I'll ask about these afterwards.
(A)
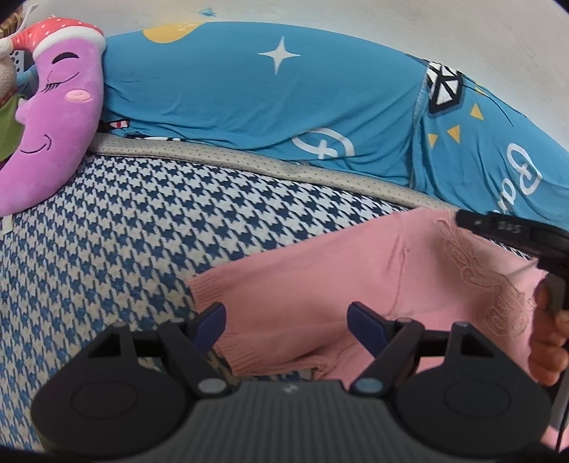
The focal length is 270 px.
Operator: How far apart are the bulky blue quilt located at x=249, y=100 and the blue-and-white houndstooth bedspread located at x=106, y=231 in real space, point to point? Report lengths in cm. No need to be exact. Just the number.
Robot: 22
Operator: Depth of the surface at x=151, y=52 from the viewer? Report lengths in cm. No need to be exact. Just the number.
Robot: 26
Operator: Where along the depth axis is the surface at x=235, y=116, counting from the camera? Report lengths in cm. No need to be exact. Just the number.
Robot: 30
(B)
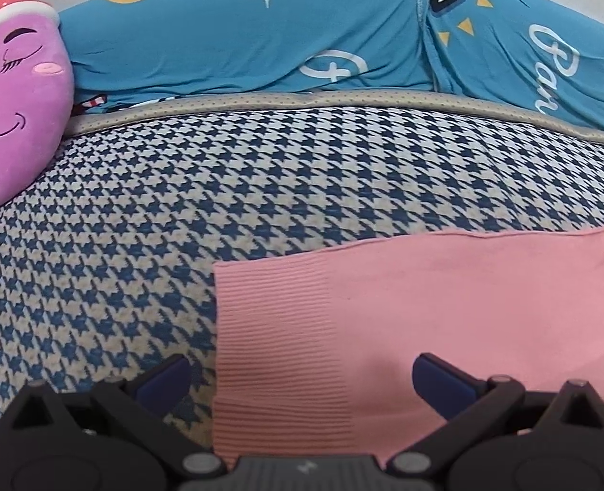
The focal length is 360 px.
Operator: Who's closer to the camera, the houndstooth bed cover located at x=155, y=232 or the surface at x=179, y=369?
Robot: surface at x=179, y=369
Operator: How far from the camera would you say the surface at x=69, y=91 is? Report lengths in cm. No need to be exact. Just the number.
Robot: 32
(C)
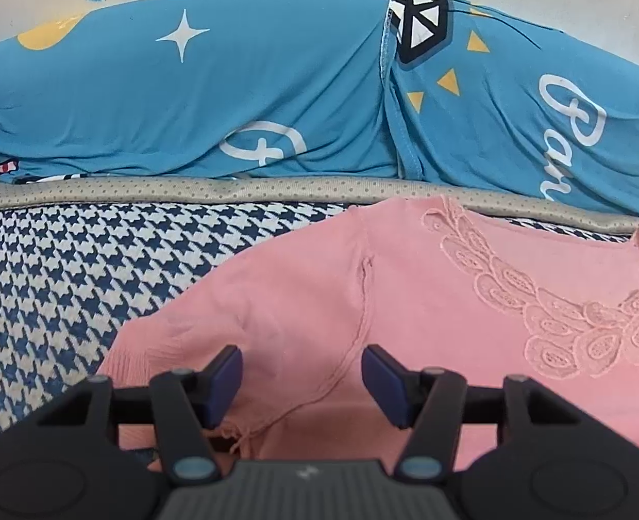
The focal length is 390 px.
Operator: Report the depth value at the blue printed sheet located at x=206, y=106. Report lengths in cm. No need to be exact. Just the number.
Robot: 30
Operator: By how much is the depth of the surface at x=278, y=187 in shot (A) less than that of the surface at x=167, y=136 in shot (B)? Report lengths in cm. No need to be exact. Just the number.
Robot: 5
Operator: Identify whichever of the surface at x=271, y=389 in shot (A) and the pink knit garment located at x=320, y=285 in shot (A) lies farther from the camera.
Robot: pink knit garment located at x=320, y=285 in shot (A)
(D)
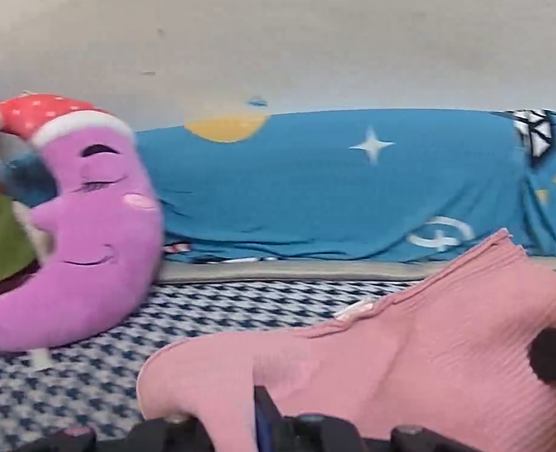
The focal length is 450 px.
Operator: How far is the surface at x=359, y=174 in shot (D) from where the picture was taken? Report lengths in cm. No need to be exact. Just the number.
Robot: 50
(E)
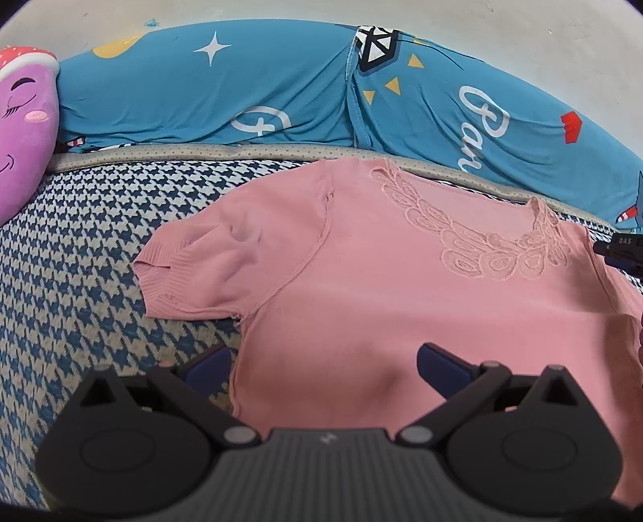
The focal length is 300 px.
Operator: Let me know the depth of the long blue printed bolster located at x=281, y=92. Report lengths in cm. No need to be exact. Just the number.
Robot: 30
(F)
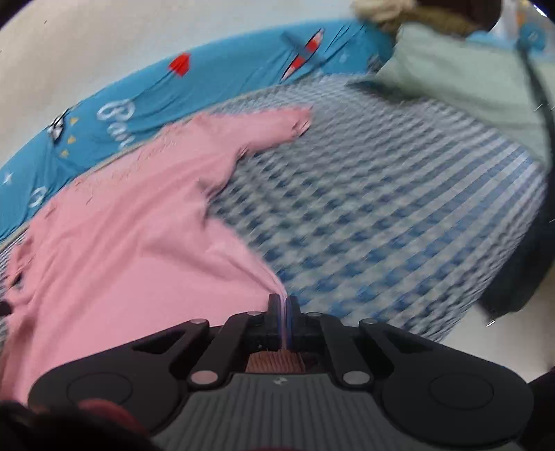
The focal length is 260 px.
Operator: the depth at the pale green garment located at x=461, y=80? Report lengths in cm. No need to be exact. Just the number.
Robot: 28
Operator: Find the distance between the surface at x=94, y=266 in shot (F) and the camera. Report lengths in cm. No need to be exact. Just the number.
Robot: 24
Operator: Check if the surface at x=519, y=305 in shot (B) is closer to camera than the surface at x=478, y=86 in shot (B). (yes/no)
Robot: yes
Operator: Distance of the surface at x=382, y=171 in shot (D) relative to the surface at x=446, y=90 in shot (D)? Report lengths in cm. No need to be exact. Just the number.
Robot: 16
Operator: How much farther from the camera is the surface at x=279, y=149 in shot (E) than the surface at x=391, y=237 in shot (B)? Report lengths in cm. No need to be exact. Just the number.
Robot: 9
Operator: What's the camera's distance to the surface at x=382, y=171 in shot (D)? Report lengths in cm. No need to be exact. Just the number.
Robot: 50
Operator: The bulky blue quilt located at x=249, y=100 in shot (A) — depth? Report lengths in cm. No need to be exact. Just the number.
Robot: 28
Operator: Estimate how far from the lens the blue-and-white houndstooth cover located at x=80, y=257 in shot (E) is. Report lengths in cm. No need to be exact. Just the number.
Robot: 21
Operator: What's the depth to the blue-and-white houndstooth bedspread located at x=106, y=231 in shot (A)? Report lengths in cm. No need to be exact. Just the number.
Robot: 23
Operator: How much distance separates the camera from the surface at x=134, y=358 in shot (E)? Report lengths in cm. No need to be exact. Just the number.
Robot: 17
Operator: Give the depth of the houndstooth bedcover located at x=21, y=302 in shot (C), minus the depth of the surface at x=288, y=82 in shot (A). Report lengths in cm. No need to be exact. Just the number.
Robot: -4
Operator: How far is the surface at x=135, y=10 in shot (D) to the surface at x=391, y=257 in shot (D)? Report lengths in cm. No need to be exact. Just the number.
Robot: 50
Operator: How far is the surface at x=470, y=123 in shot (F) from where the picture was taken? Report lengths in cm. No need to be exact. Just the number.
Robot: 29
